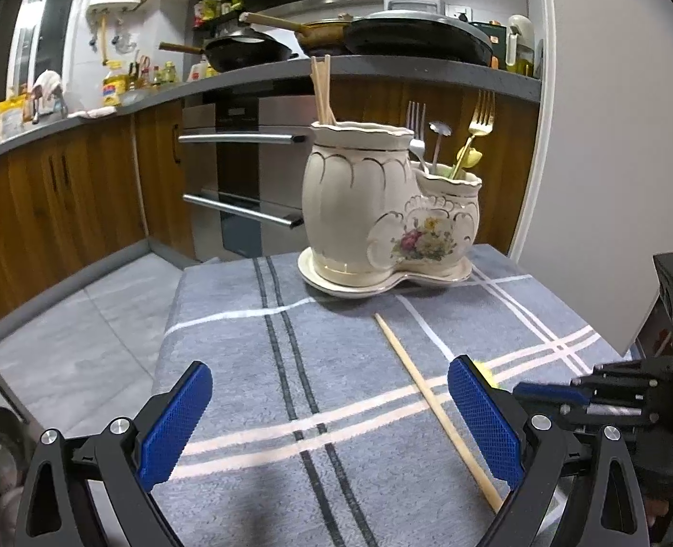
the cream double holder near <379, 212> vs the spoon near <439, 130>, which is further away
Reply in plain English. Comparing the spoon near <439, 130> and the cream double holder near <379, 212>, the more distant object is the spoon.
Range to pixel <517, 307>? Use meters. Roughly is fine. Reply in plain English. Along the camera's viewing axis, pixel <517, 307> is 0.28 m out.
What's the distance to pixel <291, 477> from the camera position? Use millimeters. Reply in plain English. From where the picture was taken, pixel <291, 477> is about 129 mm away.
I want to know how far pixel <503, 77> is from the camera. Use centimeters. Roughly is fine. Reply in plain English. Looking through the camera, pixel <503, 77> is about 35 cm away.
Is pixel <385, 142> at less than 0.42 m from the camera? Yes.
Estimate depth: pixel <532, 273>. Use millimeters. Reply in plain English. Pixel <532, 273> lies at roughly 388 mm from the camera.
